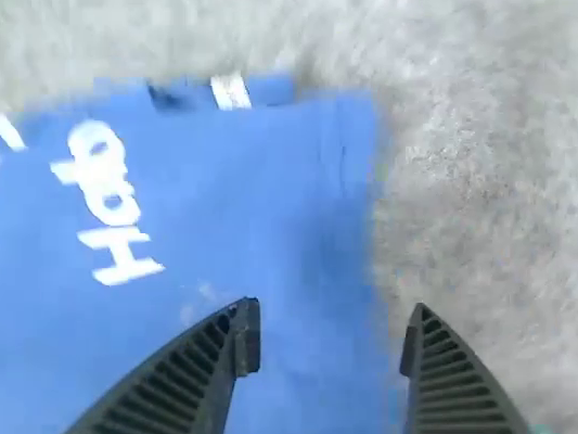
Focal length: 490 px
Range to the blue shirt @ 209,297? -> ~18.4 cm
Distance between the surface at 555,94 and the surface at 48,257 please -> ~20.5 cm
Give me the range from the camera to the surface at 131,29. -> ~17.3 cm
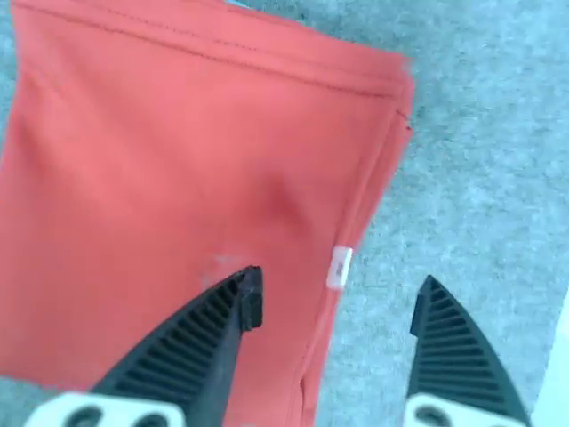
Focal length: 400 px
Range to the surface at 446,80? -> ~25.0 cm
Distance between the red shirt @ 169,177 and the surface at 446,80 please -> ~18.5 cm
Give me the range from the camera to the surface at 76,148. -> ~14.6 cm
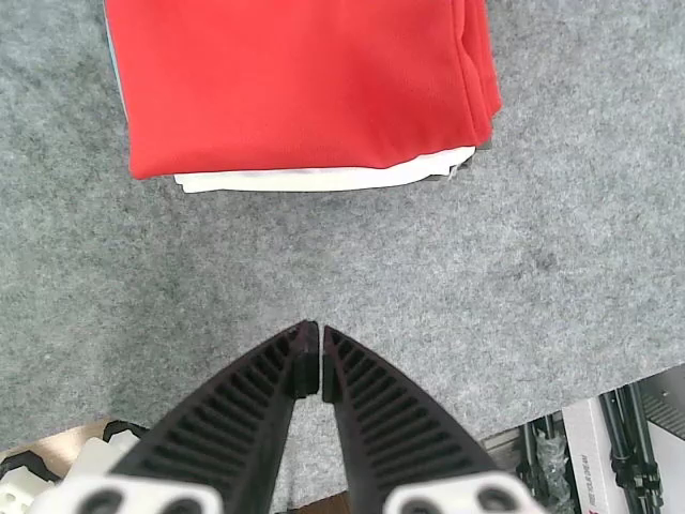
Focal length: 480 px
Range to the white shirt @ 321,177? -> ~21.9 cm
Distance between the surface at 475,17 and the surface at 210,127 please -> ~10.4 cm
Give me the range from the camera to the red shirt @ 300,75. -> ~18.2 cm
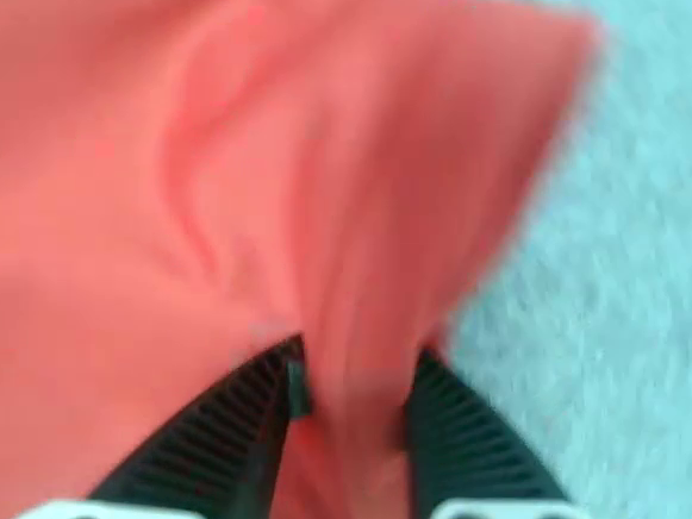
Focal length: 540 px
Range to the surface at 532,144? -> ~15.9 cm
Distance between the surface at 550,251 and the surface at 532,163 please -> ~3.8 cm
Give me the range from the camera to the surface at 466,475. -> ~8.6 cm
